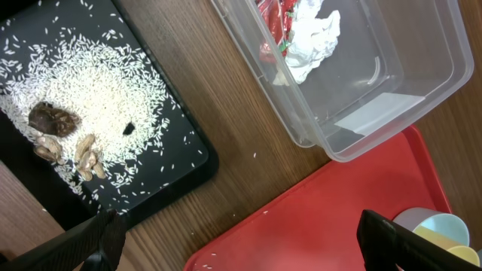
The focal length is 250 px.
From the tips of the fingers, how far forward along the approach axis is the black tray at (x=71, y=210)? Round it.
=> 15cm
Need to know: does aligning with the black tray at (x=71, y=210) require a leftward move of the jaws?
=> Yep
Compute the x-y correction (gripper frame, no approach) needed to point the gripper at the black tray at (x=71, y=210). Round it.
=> 21cm to the left and 14cm down
